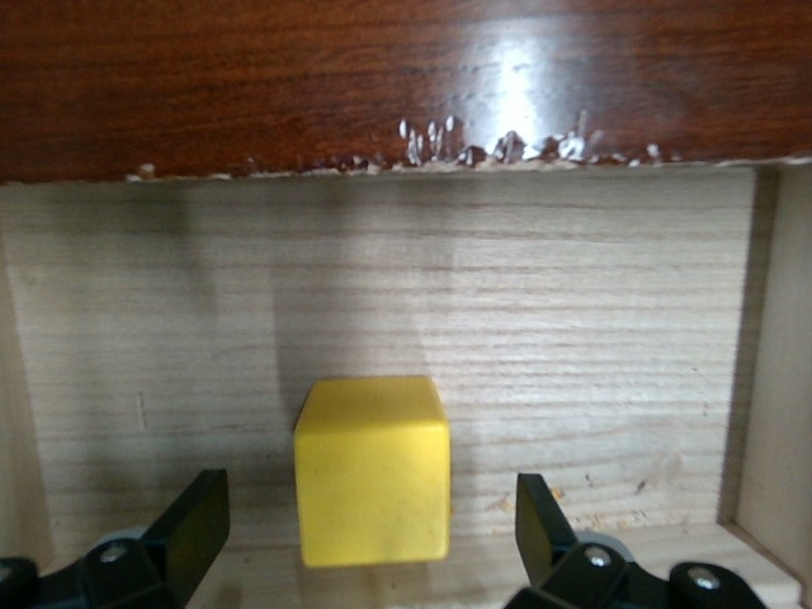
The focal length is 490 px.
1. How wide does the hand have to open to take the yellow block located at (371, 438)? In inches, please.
Approx. 1.9 in
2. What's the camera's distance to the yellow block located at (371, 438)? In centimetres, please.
Approx. 15.5 cm
